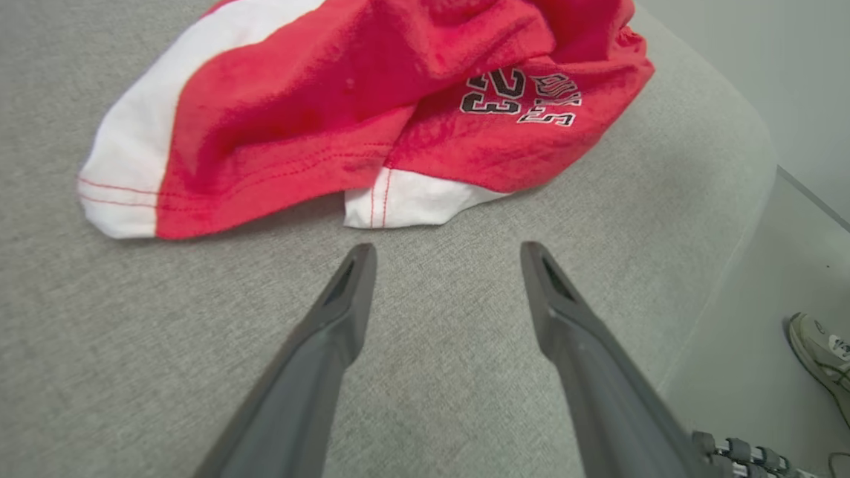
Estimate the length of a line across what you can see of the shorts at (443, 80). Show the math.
Physical size ≈ 23.4 cm
Endpoints: (121, 98), (653, 69)
Size in pixels = √((653 − 121)² + (98 − 69)²) = 533 px
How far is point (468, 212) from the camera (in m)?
0.184
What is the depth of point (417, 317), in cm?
15.0
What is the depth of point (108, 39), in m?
0.165
